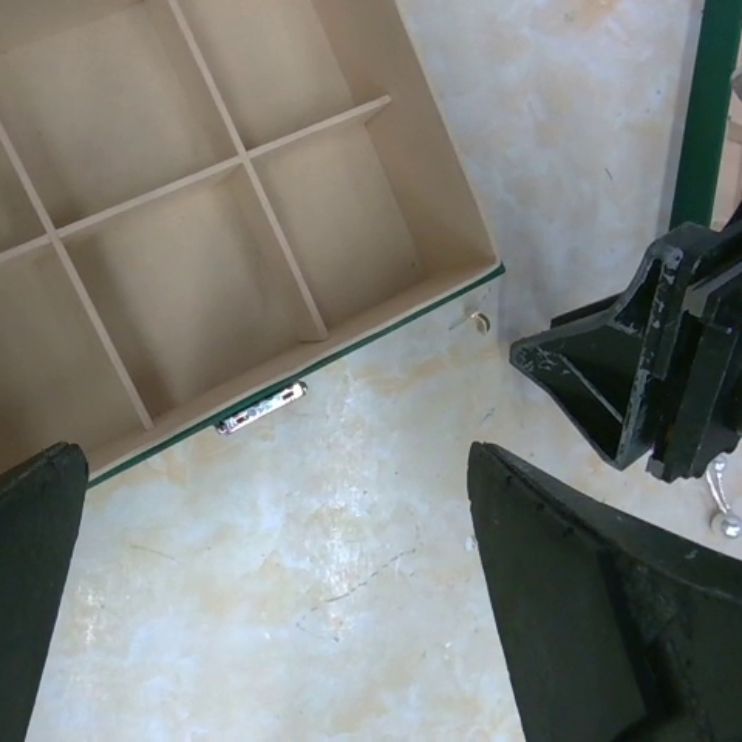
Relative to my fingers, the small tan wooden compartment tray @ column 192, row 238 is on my left.
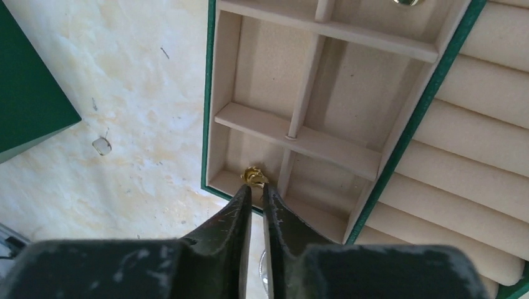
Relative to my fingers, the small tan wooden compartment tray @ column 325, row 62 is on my right.
